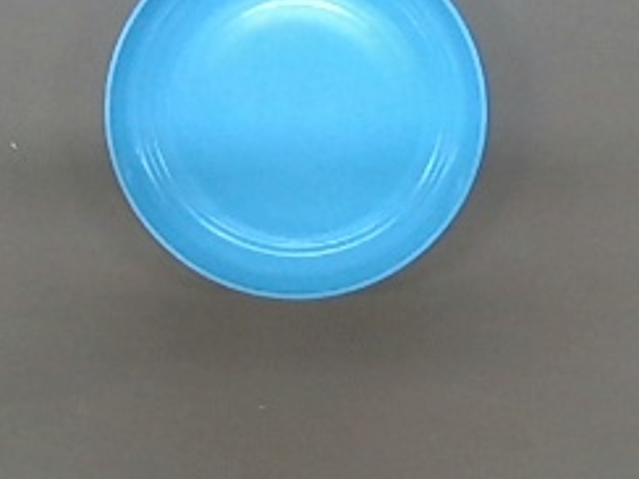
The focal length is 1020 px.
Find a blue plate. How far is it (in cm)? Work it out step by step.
Position in the image: (297, 82)
Edge pixels: (106, 111), (485, 111)
Size in the image = 485 - 106 = 379 px
Real size ≈ 19.7 cm
Depth = focal length · real size / size in the image = 1020 · 19.7 / 379 = 53.0 cm
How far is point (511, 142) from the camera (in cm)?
55.6
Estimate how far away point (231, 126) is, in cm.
54.6
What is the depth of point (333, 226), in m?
0.555
